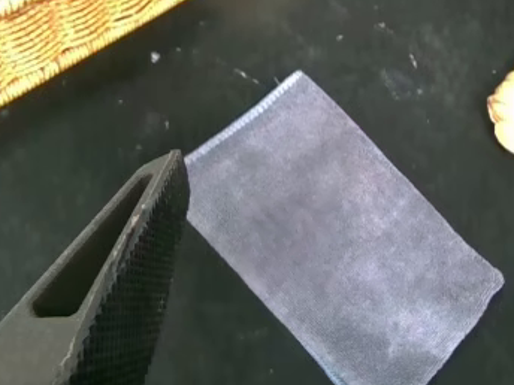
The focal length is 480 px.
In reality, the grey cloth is 112 millimeters wide.
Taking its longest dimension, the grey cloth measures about 178 millimeters.
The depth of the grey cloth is 269 millimeters.
